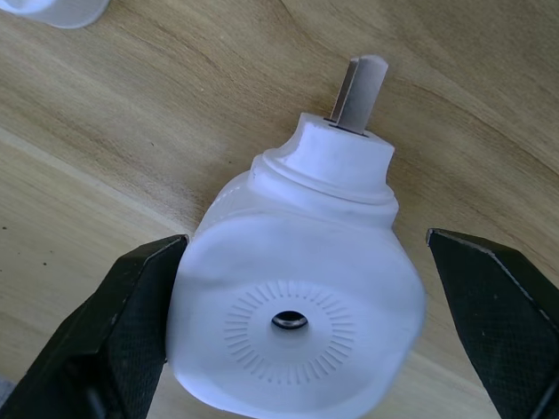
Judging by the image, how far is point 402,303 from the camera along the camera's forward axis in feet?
0.258

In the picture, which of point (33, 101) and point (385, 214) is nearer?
point (385, 214)

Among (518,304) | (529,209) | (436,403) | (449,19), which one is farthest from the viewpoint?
(436,403)

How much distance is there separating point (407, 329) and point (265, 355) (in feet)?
0.112

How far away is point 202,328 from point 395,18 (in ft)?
0.309

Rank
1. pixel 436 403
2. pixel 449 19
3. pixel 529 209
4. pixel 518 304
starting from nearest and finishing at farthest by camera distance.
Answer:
pixel 518 304
pixel 449 19
pixel 529 209
pixel 436 403

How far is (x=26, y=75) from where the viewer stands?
0.319 ft

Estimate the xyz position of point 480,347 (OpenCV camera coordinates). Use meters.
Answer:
(0.044, 0.030, 0.076)

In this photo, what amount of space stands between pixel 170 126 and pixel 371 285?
0.072 metres

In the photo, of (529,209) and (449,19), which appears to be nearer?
(449,19)

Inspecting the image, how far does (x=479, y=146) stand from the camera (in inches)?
4.14

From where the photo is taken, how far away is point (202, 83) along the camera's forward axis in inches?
3.84

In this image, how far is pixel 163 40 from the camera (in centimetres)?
9.4

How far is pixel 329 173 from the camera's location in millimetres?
78

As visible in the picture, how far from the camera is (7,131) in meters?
0.104

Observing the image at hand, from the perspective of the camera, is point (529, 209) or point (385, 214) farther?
point (529, 209)

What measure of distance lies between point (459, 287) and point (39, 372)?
88mm

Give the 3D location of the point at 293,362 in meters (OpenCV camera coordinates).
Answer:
(0.003, 0.037, 0.084)

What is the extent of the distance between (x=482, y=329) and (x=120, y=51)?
4.52 inches

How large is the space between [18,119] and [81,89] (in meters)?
0.023

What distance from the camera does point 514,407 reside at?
6.7cm

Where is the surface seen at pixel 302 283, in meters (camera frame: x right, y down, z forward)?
(0.005, 0.016, 0.076)

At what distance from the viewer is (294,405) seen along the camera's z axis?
8.4cm
